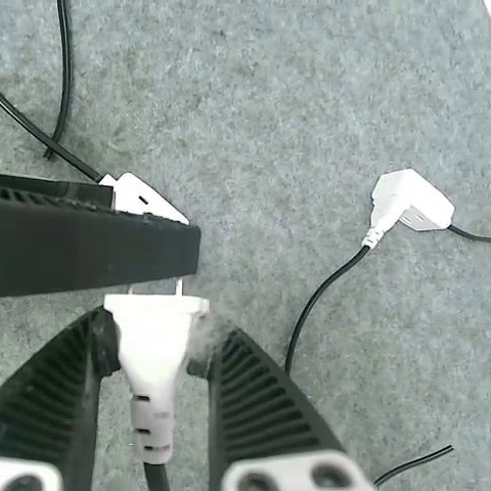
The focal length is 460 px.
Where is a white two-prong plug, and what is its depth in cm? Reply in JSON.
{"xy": [152, 322], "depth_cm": 11.1}
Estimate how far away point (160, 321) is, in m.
0.111
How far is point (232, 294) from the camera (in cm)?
30.4
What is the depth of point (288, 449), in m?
0.082
